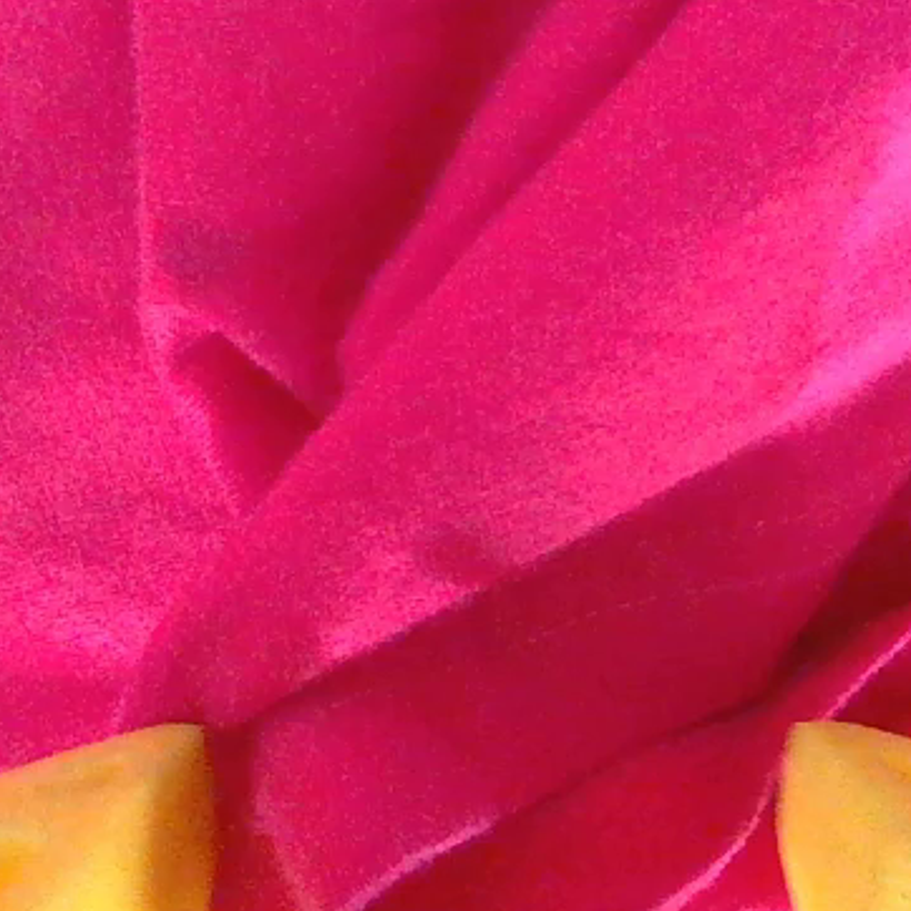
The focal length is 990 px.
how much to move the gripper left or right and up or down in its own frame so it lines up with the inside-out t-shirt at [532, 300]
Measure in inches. right by 0.1 inches and up by 1.7 inches
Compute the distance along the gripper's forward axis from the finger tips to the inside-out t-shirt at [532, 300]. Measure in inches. about 0.5 inches
